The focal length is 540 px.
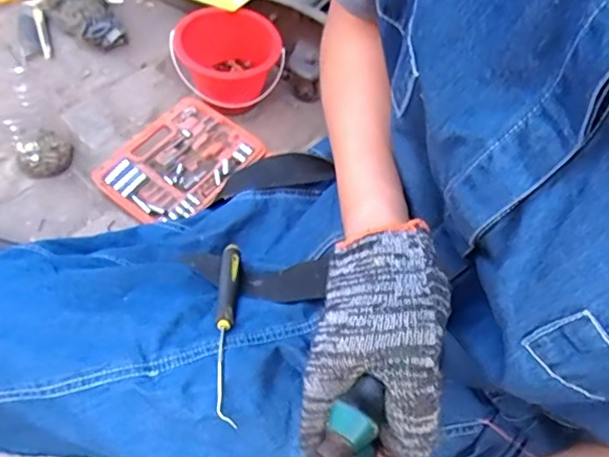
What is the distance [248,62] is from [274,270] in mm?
703

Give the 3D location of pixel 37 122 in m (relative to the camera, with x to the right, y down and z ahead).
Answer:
(-0.449, -0.177, 0.935)

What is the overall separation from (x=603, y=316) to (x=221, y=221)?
0.374 m

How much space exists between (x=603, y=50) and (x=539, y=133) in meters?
0.053

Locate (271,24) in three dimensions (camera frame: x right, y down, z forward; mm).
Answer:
(-61, -385, 1046)

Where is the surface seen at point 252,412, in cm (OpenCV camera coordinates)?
(-3.7, 13.1, 38.0)

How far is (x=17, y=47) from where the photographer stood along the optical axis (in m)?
1.041

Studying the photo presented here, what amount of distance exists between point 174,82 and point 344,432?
0.942m

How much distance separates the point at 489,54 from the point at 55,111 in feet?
2.970

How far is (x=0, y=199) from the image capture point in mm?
874

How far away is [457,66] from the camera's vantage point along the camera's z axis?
0.246m

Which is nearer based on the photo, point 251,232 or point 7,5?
point 251,232

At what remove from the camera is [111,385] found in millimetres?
380

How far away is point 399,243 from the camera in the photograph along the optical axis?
267mm

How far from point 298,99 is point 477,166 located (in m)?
0.861

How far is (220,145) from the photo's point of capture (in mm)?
970

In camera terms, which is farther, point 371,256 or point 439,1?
point 371,256

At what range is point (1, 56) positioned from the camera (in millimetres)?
1036

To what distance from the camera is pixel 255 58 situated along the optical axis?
1.061m

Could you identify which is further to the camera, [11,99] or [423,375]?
[11,99]

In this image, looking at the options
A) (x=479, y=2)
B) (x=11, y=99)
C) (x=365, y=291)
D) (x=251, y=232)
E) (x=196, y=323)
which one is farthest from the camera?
(x=11, y=99)

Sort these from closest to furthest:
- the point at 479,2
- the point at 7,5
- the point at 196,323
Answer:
the point at 479,2 → the point at 196,323 → the point at 7,5

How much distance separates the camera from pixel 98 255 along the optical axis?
46.7 centimetres
